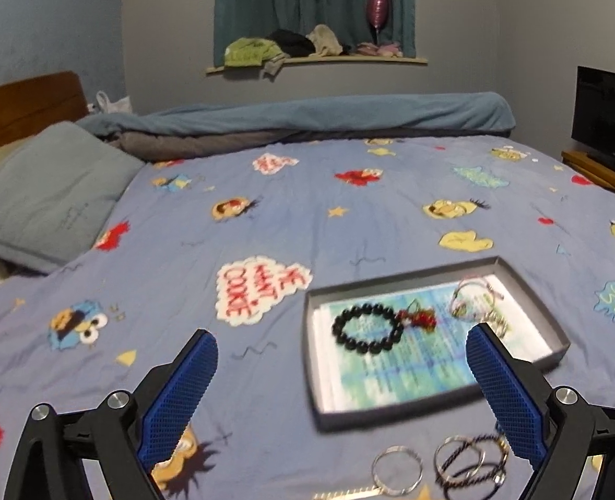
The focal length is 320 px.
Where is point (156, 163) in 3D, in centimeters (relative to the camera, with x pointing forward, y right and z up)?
(110.6, -58.3, 32.1)

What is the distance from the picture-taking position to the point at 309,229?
0.628 metres

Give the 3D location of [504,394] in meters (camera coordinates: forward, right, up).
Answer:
(0.072, 0.055, -0.042)

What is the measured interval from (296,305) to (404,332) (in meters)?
0.155

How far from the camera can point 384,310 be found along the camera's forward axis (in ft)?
1.349

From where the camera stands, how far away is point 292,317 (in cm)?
42.8

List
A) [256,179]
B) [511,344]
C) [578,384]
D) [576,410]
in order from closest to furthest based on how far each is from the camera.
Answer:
[576,410]
[578,384]
[511,344]
[256,179]

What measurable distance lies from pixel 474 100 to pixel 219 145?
106.2 cm

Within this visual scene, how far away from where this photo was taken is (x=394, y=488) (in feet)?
0.722

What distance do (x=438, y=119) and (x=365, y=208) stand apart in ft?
2.409

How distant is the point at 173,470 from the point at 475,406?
0.314 meters

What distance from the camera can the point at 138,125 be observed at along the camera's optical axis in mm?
1100

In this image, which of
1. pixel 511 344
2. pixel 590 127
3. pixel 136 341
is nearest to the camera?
pixel 511 344

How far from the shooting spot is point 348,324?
1.340 ft

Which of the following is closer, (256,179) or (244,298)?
(244,298)

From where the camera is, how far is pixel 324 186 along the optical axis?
80.7 cm

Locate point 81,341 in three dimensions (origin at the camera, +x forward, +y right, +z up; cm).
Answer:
(38.9, -35.0, -14.0)

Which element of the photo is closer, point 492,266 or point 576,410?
point 576,410

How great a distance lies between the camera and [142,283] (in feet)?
1.656

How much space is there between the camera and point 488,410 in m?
0.263

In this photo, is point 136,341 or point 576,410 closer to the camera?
point 576,410

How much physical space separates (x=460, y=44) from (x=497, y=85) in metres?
0.479

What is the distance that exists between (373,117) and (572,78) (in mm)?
1402
